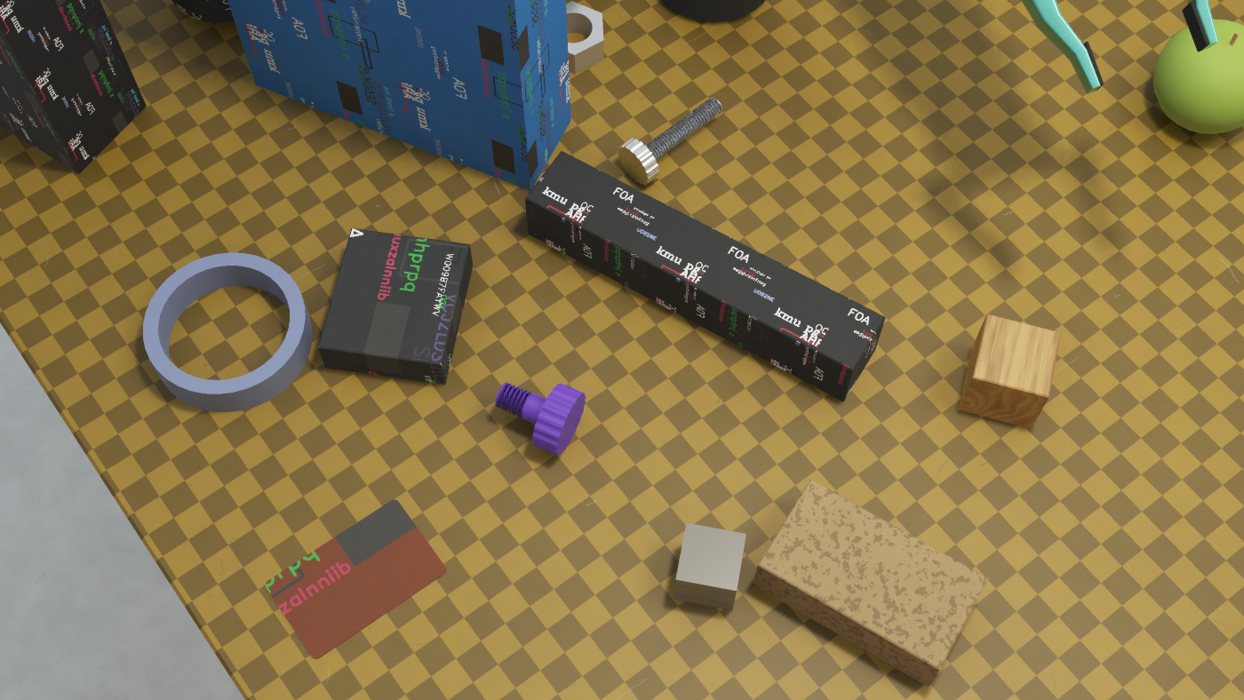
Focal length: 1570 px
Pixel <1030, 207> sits 977 millimetres from the camera.
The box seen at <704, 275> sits 905 millimetres from the camera.
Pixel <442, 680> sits 837 millimetres from the camera.
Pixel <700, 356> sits 928 millimetres from the camera.
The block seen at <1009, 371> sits 876 millimetres from the camera.
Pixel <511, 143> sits 943 millimetres from the camera.
